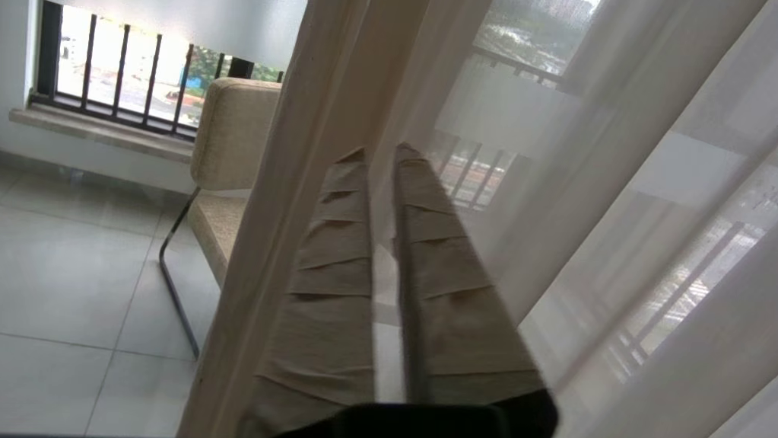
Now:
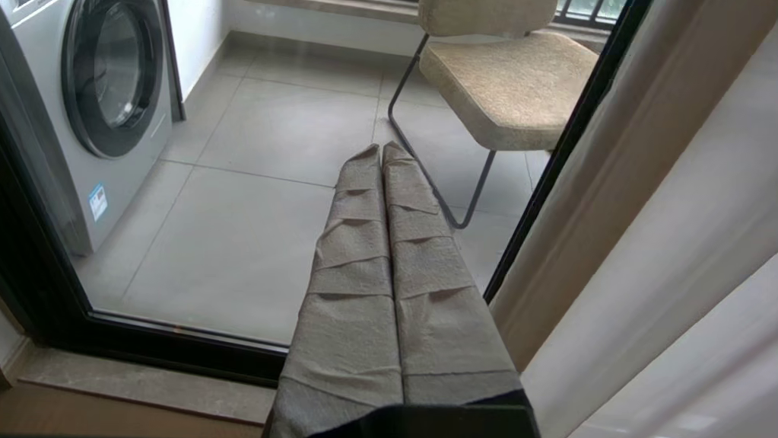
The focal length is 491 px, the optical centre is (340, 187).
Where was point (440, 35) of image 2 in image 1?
[210, 189]
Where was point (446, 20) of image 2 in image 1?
[215, 176]
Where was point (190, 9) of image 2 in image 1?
out of view
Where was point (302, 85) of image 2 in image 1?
[66, 218]
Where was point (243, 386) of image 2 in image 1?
out of view
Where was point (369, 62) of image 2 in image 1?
[150, 195]
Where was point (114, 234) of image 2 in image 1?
out of view
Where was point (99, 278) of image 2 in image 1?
out of view
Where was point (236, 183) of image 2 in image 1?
out of view
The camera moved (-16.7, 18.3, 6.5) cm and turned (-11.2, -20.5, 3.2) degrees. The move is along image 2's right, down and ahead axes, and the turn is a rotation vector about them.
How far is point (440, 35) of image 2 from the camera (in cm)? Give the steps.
In image 1: (210, 189)
Lens distortion: small
Without the rotation = (210, 189) rotated by (11.2, 20.5, -3.2) degrees = (386, 95)
Parallax in y = 95 − 35 = 60 px
Pixels from centre = 95 − 187 = -92 px
Depth = (focal length × move down − pixels from centre × move ahead) / parallax = (491 × 18.3 − (-92) × 6.5) / 60 = (8985.3 − (-598)) / 60 = 9583.3 / 60 = 159.7 cm
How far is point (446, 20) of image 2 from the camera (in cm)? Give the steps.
In image 1: (215, 176)
Lens distortion: small
Without the rotation = (215, 176) rotated by (11.2, 20.5, -3.2) degrees = (390, 81)
Parallax in y = 81 − 20 = 61 px
Pixels from centre = 81 − 187 = -106 px
Depth = (focal length × move down − pixels from centre × move ahead) / parallax = (491 × 18.3 − (-106) × 6.5) / 61 = (8985.3 − (-689)) / 61 = 9674.3 / 61 = 158.6 cm
